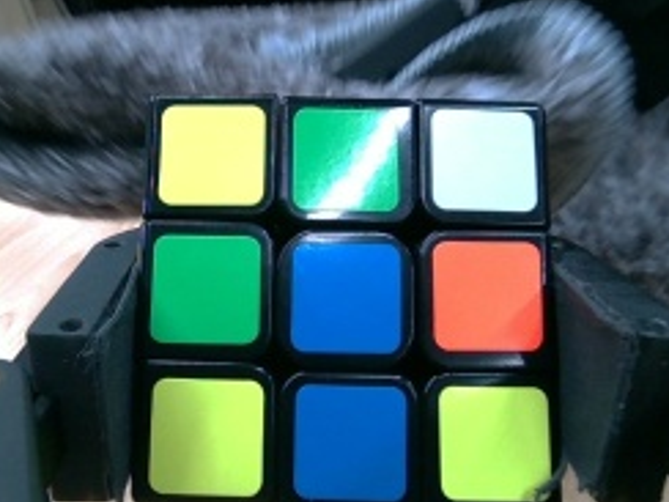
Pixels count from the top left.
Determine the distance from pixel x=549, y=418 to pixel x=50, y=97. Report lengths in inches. 4.5
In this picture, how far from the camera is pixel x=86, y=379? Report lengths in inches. 2.7
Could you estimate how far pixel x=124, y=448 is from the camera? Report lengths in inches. 3.2
